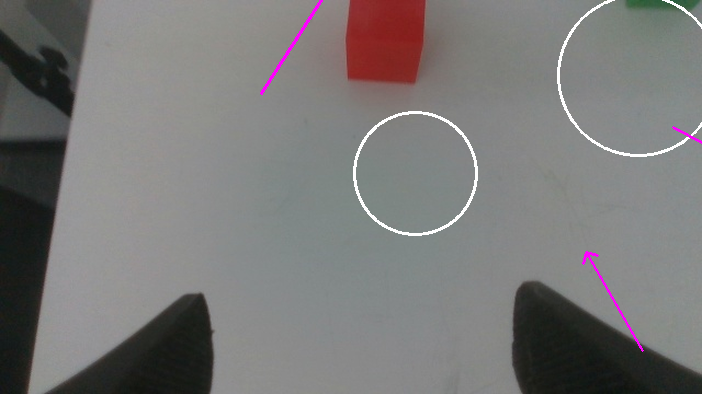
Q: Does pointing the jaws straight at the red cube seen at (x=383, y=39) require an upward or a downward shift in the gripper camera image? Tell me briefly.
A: The gripper should go up.
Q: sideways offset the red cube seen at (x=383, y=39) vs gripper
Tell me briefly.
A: Looks like 1.8 centimeters right.
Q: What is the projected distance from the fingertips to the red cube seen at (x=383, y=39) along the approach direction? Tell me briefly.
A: 23.9 centimeters or so.
